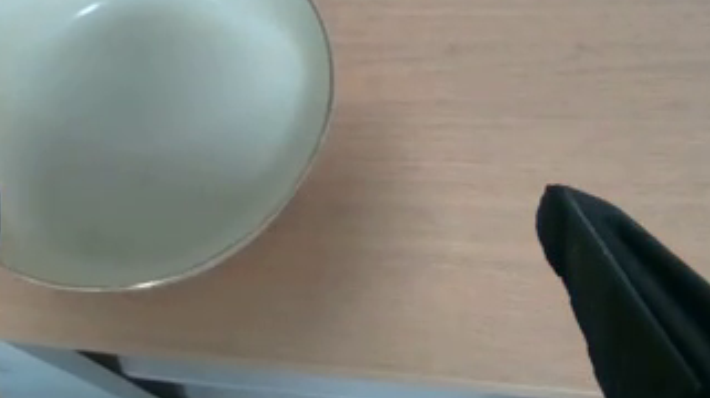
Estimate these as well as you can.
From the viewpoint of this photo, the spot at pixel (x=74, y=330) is 0.243 meters away.
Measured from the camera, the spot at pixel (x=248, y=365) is 0.239 meters away.
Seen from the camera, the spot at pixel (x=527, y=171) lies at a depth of 0.259 meters.
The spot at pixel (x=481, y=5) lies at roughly 0.287 meters from the camera.
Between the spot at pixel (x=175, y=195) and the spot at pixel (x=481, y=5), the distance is 0.135 meters.
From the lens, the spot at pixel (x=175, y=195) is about 0.262 meters away.
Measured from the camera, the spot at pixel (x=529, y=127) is 0.266 meters away.
